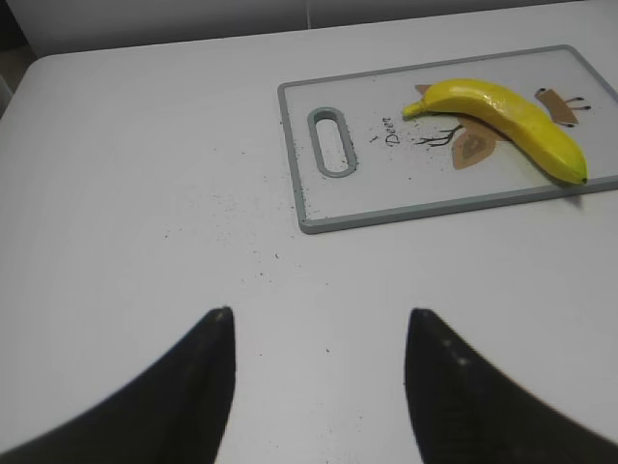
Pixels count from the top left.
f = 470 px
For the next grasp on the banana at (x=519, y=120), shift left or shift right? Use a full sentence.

Measured against the claw, the banana at (x=519, y=120) lies right.

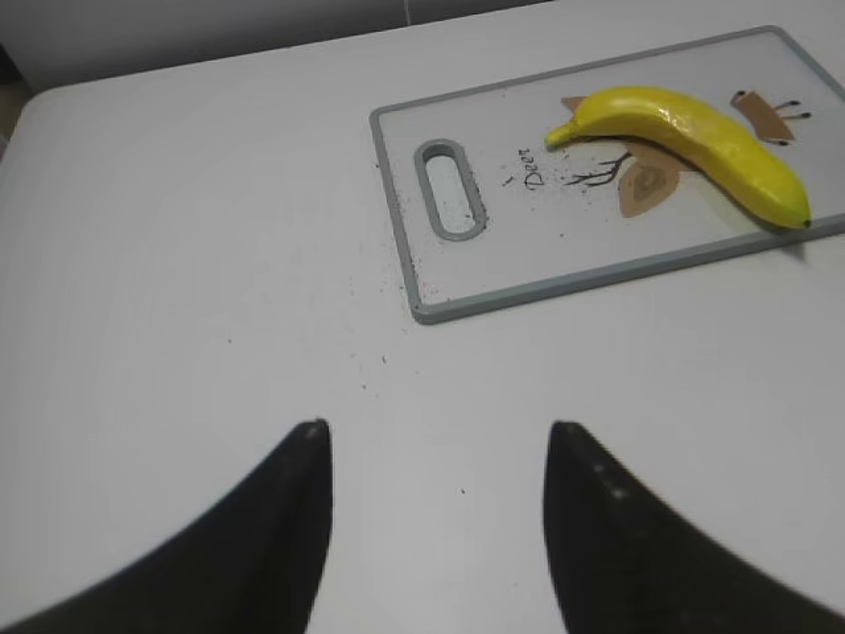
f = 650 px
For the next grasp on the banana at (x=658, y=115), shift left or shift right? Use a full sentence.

Measured against the claw, the banana at (x=658, y=115) lies right.

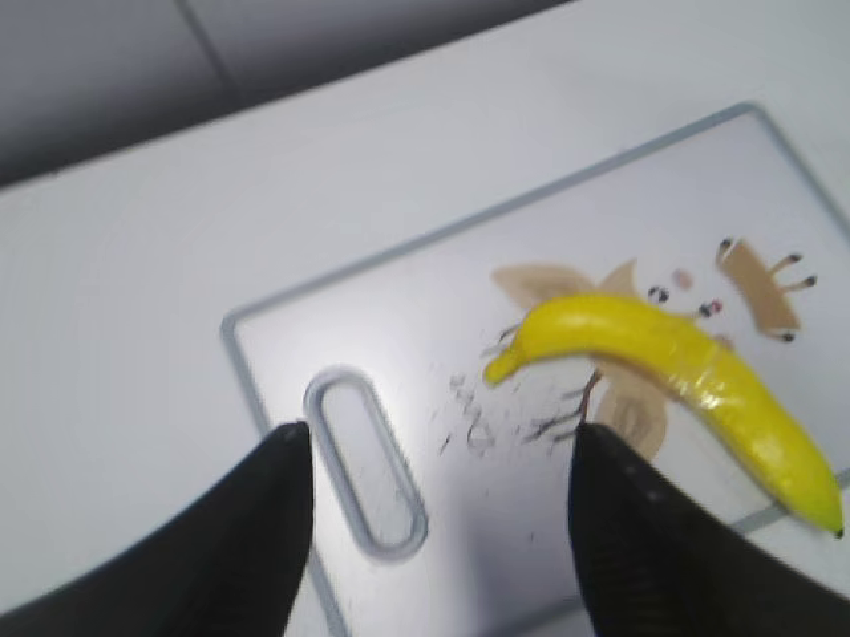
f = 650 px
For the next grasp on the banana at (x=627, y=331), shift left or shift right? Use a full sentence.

Measured against the claw, the banana at (x=627, y=331) lies right.

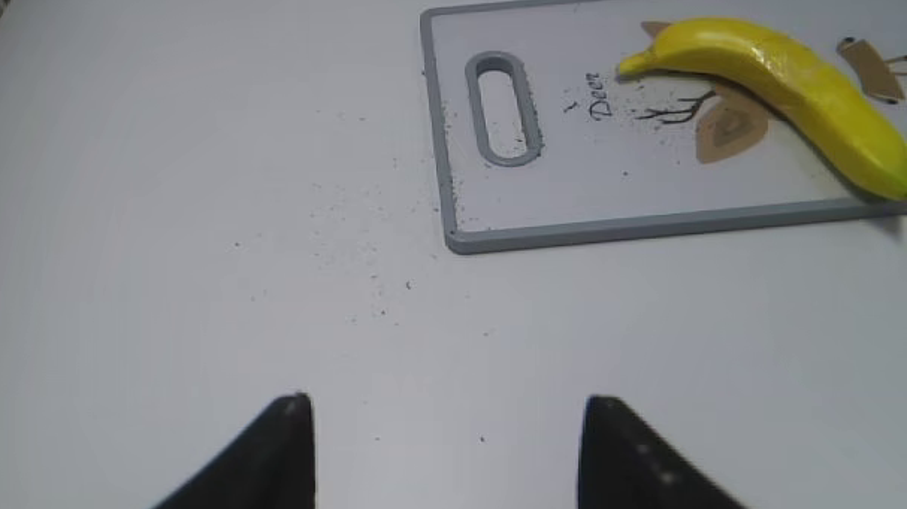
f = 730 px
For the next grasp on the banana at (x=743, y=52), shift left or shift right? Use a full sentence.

Measured against the claw, the banana at (x=743, y=52) lies right.

